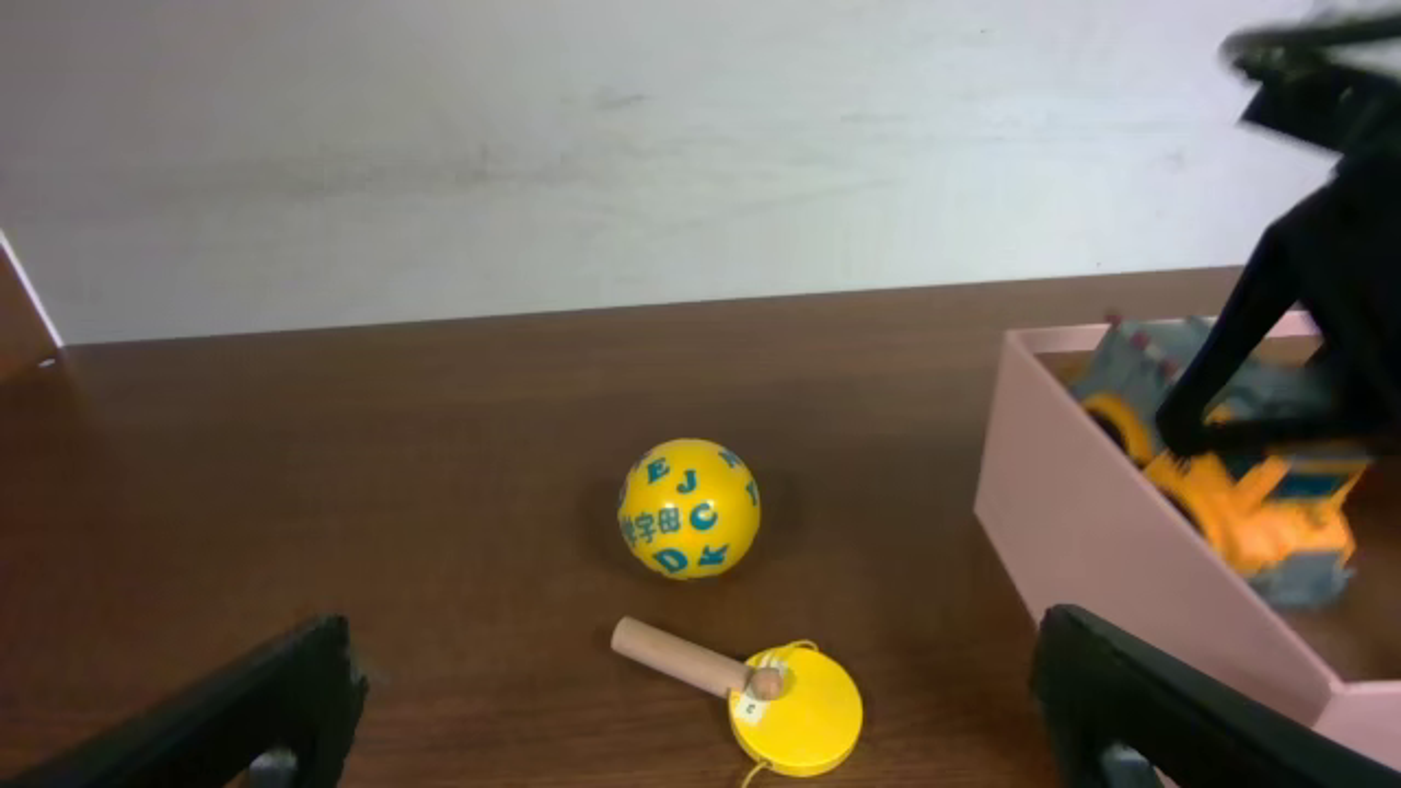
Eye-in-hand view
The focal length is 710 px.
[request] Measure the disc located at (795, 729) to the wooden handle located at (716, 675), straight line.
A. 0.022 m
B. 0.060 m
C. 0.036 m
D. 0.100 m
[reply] C.
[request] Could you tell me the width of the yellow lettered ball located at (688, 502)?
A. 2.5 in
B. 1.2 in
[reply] A.
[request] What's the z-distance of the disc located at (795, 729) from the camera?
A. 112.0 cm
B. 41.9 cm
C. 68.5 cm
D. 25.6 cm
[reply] D.
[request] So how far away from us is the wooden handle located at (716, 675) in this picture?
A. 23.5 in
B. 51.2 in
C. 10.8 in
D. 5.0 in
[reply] C.
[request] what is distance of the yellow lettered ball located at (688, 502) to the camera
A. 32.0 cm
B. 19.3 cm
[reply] A.
